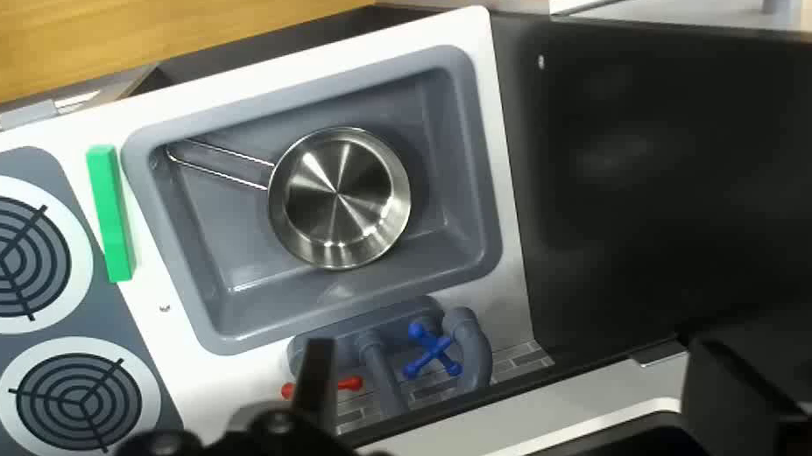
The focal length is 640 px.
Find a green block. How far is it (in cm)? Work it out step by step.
Location: (109, 211)
Endpoints: (100, 145), (122, 281)
Apparent size = √((122 - 100)² + (281 - 145)²) = 138 px
Actual size ≈ 9.5 cm
Distance from the camera = focal length · actual size / apparent size = 640 · 9.5 / 138 = 44.1 cm
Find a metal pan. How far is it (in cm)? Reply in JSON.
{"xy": [337, 195], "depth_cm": 53.0}
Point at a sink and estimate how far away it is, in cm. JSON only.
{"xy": [220, 237], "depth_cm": 53.1}
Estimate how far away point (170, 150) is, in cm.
48.3
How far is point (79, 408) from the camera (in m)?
0.498
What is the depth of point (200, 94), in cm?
44.8
